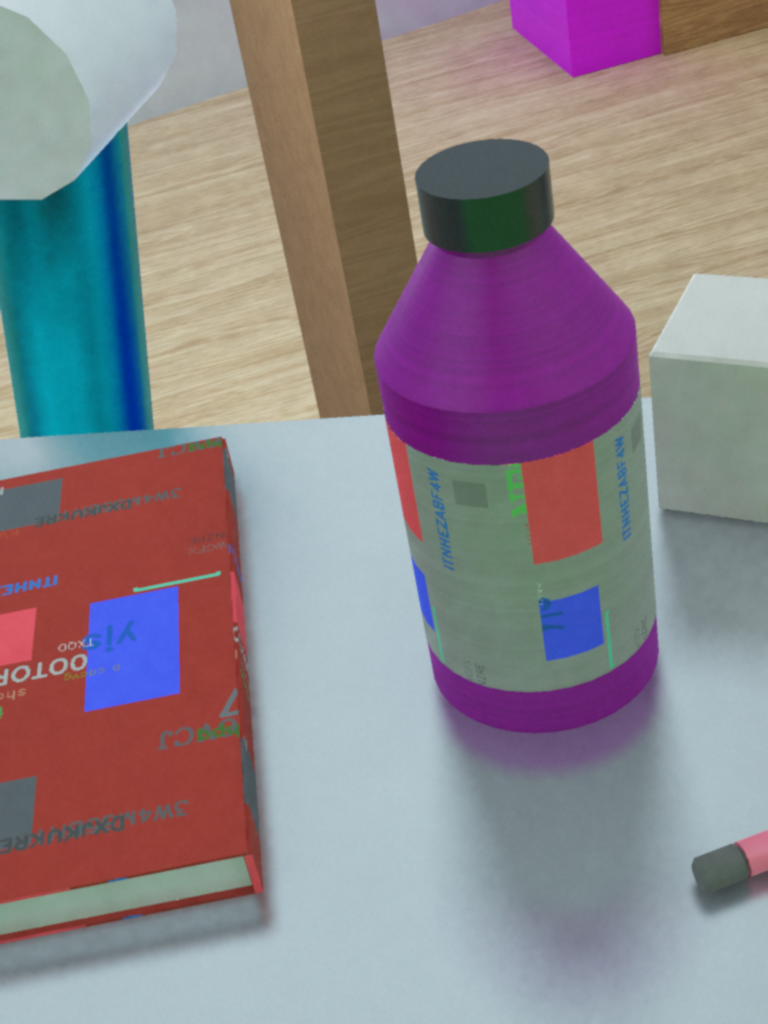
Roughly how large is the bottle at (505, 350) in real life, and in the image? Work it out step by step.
Actual size ≈ 15.2 cm
Edge pixels: (489, 139), (535, 732)
Size in the image = √((535 − 489)² + (732 − 139)²) = 595 px
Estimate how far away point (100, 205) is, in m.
0.560
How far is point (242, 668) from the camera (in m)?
0.435
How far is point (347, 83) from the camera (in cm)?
157.0
